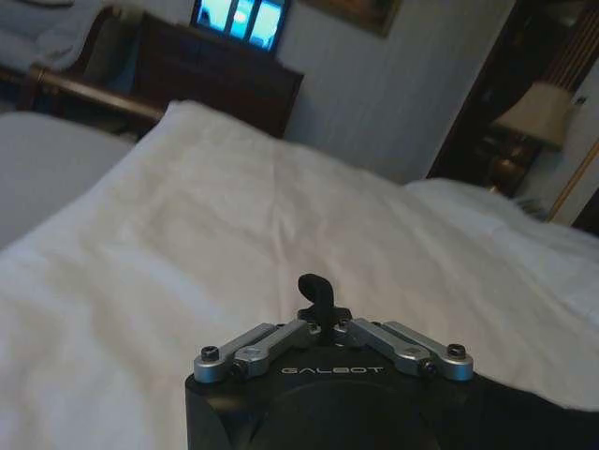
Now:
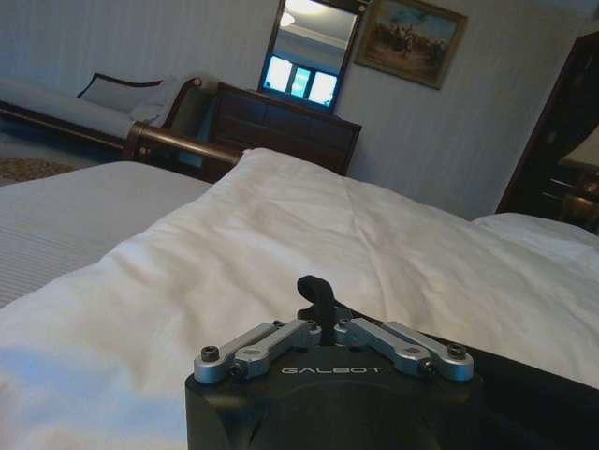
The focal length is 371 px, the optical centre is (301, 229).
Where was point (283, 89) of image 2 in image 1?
[221, 25]
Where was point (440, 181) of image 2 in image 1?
[381, 134]
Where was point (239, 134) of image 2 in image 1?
[169, 77]
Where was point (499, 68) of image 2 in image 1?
[445, 19]
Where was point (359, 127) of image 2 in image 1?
[301, 75]
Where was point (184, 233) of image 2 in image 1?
[53, 263]
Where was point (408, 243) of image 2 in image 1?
[329, 235]
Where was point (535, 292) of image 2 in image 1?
[446, 286]
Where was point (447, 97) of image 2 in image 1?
[393, 47]
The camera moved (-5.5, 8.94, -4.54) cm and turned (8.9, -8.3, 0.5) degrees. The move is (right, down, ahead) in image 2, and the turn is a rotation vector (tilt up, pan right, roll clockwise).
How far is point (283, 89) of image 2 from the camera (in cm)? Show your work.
Match in image 1: (221, 25)
Lens distortion: small
With the camera's turn undone = (221, 25) rotated by (-8.9, 8.3, -0.5) degrees = (278, 98)
Shift in y = 98 - 89 = 9 px, too small to triangulate
Estimated depth ~ 324.1 cm
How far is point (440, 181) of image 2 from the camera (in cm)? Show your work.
Match in image 1: (381, 134)
Lens distortion: small
With the camera's turn undone = (381, 134) rotated by (-8.9, 8.3, -0.5) degrees = (436, 190)
Shift in y = 190 - 181 = 9 px, too small to triangulate
Estimated depth ~ 347.1 cm
